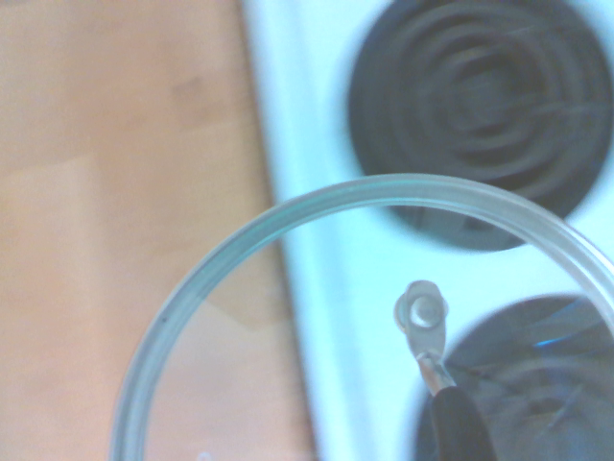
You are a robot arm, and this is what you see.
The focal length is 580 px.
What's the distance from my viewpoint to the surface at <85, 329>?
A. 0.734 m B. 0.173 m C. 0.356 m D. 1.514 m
C

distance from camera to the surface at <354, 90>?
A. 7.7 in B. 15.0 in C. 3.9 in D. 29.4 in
B

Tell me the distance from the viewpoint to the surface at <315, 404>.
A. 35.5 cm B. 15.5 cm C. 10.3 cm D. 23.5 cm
A

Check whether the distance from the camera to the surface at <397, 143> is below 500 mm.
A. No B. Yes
B

